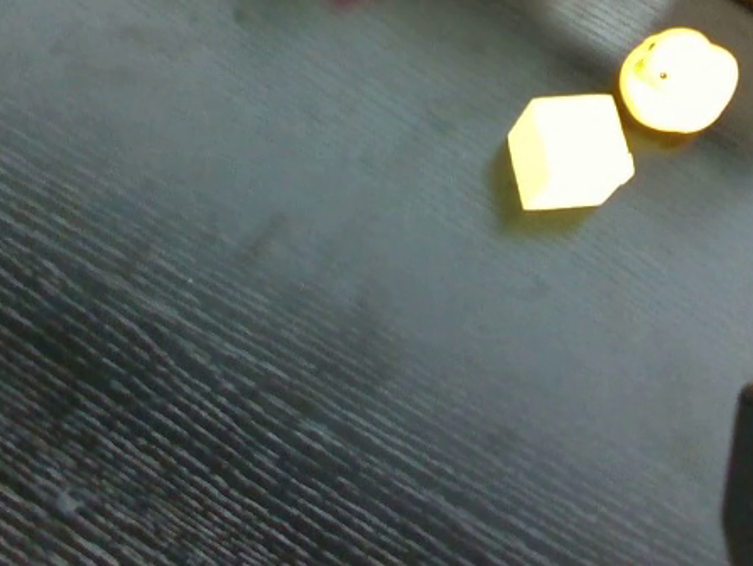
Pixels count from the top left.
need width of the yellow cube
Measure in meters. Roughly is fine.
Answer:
0.05 m
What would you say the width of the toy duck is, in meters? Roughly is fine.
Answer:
0.05 m
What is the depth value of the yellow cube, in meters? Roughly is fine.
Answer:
0.41 m
